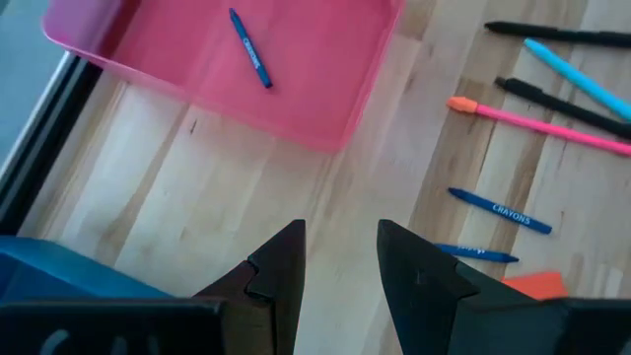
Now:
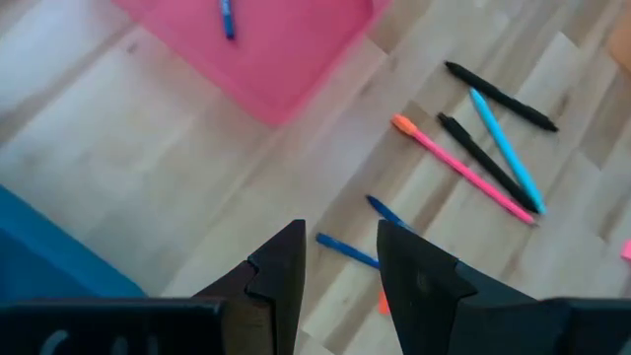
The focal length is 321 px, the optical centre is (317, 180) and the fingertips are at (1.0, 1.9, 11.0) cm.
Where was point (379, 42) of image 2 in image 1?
[407, 33]
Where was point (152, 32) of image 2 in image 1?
[204, 107]
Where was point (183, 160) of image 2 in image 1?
[264, 208]
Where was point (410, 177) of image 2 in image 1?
[487, 155]
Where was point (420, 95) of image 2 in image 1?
[469, 68]
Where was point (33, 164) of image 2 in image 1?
[149, 252]
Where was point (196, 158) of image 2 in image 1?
[274, 203]
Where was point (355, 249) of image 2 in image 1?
[455, 246]
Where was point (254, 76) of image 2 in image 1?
[301, 113]
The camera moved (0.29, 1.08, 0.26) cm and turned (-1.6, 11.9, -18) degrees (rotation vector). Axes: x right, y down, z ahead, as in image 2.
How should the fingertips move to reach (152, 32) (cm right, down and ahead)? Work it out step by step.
In image 1: (204, 107)
Lens distortion: small, but the parallax is too slight for a reliable depth
Depth by eye ~ 26.8 cm
Right of the camera ~ -14.0 cm
Down from the camera ~ -12.6 cm
Offset = (right, down, depth) - fingertips = (-14.0, -12.6, 26.8) - (1.0, 1.9, 11.0) = (-15.0, -14.5, 15.8) cm
Between the fingers? no
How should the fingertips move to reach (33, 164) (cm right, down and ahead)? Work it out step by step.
In image 1: (149, 252)
Lens distortion: small
Without the rotation = (149, 252) rotated by (1.6, -11.9, 18) degrees = (38, 178)
Disparity in y = 178 - 164 = 14 px
Pixels from centre = 178 - 180 = -2 px
Depth = (focal length * move down - pixels from centre * move ahead) / disparity = (321 * 1.08 - (-2) * 0.26) / 14 = (346.68 - (-0.52)) / 14 = 347.2 / 14 = 24.8 cm
Right of the camera ~ -22.3 cm
Down from the camera ~ -1.3 cm
Offset = (right, down, depth) - fingertips = (-22.3, -1.3, 24.8) - (1.0, 1.9, 11.0) = (-23.3, -3.2, 13.8) cm
Between the fingers? no
